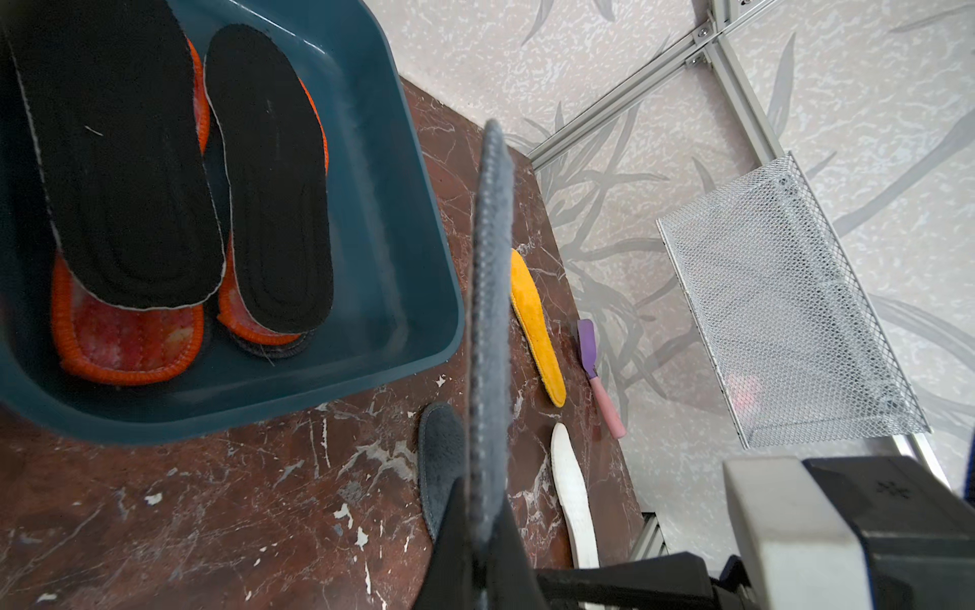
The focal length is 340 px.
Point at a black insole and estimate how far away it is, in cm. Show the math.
Position in the image: (262, 107)
Edge pixels: (251, 28), (298, 332)
Size in pixels = sqrt((298 - 251)^2 + (332 - 28)^2) = 308 px
Real size ≈ 23.1 cm
Distance = focal length * real size / size in pixels = 340 * 23.1 / 308 = 25.5 cm
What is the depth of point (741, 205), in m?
0.500
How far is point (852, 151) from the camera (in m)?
0.497
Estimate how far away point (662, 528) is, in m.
0.644
